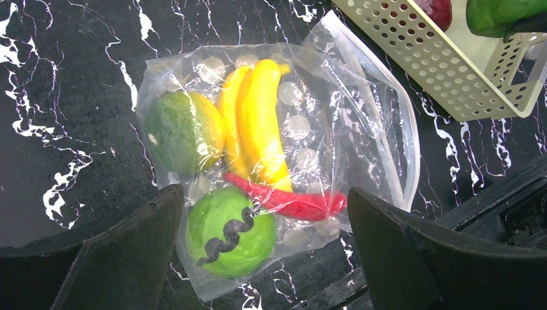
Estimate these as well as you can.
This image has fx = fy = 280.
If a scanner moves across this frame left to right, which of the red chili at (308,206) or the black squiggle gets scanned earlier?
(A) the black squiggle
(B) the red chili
(A) the black squiggle
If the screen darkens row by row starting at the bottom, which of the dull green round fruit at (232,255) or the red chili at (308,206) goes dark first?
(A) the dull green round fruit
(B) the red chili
(A) the dull green round fruit
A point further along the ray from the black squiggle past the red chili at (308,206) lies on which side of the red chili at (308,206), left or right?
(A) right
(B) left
(A) right
